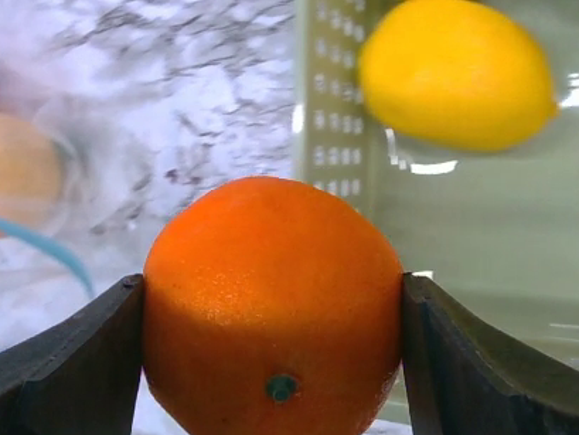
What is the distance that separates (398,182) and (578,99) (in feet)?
0.30

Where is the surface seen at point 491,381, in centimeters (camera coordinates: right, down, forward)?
(2.8, 2.3, 7.6)

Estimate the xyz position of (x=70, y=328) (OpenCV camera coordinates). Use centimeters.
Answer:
(-4.1, 2.1, 10.6)

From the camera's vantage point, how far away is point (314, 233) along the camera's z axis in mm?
127

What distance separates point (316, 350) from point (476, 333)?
35 mm

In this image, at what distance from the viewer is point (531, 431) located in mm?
61

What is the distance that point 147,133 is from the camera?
35.1cm

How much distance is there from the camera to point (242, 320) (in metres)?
0.12

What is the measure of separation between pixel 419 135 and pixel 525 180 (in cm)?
6.9

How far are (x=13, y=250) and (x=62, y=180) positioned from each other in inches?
3.52

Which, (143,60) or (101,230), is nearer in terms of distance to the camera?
(143,60)

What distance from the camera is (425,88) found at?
21.9 centimetres

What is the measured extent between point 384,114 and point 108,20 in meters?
0.21

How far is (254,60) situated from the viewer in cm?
31.7

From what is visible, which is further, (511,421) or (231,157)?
(231,157)

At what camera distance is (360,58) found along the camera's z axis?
0.27 meters

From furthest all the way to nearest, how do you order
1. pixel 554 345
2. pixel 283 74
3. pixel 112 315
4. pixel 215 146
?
pixel 215 146, pixel 283 74, pixel 554 345, pixel 112 315

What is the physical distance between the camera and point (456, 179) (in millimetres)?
278

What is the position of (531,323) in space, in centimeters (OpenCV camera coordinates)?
(12.0, 5.3, 27.1)

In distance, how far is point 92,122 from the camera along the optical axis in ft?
1.21

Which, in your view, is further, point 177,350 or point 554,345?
point 554,345

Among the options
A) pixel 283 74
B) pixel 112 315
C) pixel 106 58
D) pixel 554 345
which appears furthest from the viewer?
pixel 106 58

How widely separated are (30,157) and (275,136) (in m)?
0.15
